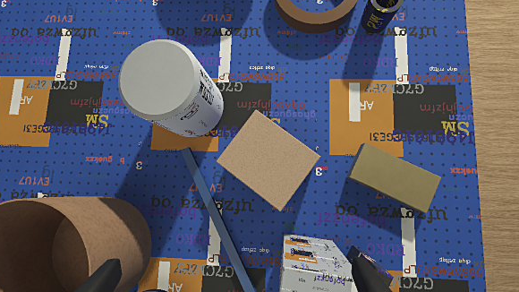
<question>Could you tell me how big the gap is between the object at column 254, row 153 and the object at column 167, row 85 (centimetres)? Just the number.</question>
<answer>3.7</answer>
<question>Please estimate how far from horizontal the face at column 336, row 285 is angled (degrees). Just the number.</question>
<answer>0</answer>
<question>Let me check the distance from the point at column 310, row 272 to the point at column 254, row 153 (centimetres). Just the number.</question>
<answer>13.0</answer>
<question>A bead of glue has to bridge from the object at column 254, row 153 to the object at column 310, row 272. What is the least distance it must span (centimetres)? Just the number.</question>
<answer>2.8</answer>
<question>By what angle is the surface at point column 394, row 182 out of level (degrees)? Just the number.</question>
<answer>0</answer>
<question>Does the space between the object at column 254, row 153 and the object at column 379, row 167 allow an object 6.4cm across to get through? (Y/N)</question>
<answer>N</answer>
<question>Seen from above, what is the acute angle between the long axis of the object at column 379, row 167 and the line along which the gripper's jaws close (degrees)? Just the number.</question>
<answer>26</answer>
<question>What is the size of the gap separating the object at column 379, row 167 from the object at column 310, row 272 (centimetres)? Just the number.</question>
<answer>6.9</answer>
